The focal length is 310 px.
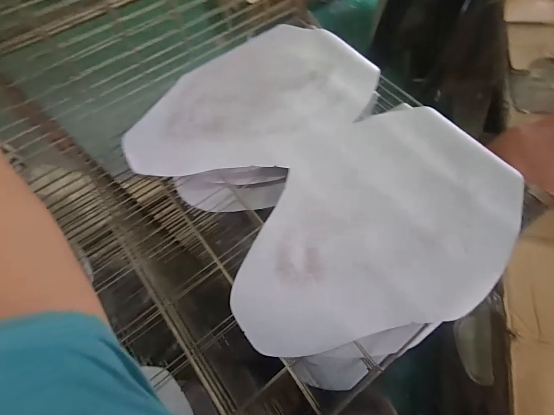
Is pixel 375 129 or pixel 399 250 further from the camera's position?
pixel 375 129

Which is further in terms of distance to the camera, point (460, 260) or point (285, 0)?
point (285, 0)

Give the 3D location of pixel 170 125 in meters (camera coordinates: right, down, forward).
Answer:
(-0.209, -0.165, 0.646)

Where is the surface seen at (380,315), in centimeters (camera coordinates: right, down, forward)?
(15.4, 15.9, 44.4)

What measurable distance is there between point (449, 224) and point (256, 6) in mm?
587

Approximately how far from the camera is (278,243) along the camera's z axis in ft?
1.67

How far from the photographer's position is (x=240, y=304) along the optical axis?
1.535ft

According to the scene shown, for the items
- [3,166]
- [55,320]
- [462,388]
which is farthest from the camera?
[462,388]

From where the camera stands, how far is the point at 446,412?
1014 millimetres

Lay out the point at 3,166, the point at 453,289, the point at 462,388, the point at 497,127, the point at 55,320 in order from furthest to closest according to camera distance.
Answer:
the point at 497,127
the point at 462,388
the point at 453,289
the point at 3,166
the point at 55,320

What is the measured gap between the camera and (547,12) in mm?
1066

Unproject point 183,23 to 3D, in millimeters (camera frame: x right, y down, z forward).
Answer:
(-173, -349, 610)

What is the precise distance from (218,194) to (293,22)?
1.555 ft

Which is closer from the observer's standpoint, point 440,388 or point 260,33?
point 260,33

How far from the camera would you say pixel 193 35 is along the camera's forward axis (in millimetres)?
634

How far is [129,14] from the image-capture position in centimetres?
54.7

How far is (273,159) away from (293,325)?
301 millimetres

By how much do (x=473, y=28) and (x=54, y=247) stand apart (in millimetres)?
1824

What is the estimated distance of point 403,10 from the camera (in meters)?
1.56

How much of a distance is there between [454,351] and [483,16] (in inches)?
57.46

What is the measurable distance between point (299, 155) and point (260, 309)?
11.41 inches

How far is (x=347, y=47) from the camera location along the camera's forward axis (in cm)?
66.1

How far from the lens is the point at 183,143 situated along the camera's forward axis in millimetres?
625
